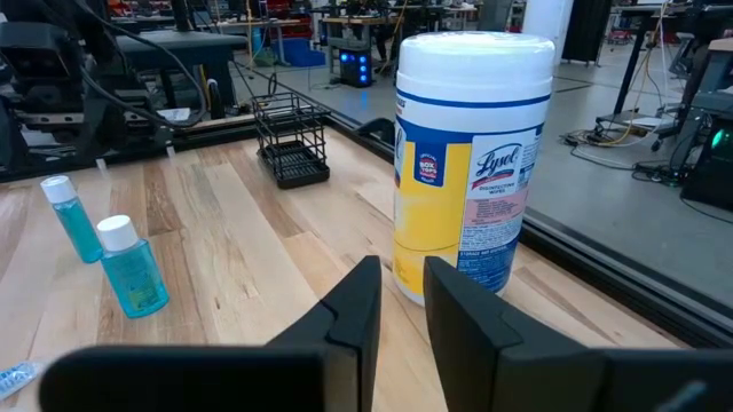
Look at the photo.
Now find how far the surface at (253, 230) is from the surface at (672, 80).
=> ~462.4 cm
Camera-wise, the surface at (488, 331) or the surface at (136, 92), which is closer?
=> the surface at (488, 331)
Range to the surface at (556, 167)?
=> ~277.7 cm
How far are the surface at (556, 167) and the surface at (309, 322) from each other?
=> ~308.3 cm
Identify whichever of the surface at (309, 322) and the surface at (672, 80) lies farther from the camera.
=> the surface at (672, 80)
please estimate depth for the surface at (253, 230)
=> ~43.9 cm
